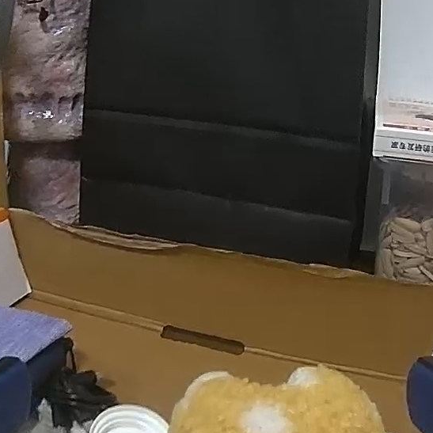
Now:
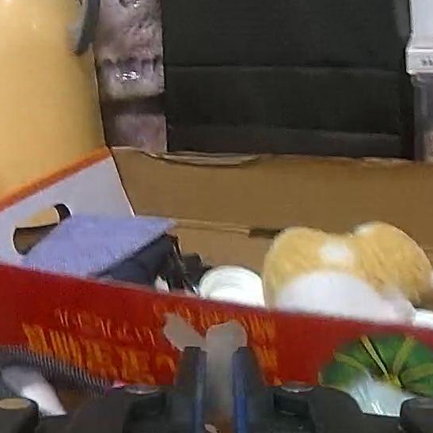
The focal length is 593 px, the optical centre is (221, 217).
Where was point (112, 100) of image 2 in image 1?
[21, 141]
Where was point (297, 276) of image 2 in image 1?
out of view
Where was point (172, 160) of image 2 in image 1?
[79, 235]
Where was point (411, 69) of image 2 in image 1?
[377, 151]
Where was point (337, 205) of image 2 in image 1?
[271, 313]
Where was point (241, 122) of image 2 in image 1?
[166, 183]
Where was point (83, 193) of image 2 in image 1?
out of view
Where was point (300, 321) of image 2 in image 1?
out of view
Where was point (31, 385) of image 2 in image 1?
out of view
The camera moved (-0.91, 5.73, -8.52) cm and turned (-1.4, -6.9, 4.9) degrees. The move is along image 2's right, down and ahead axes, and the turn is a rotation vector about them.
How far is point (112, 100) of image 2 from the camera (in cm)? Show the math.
Same point in image 1: (21, 141)
Lens distortion: too large to triangulate
Depth ≈ 65.2 cm
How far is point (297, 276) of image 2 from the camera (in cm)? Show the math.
Same point in image 1: out of view, so can't triangulate
Depth ≈ 31.3 cm
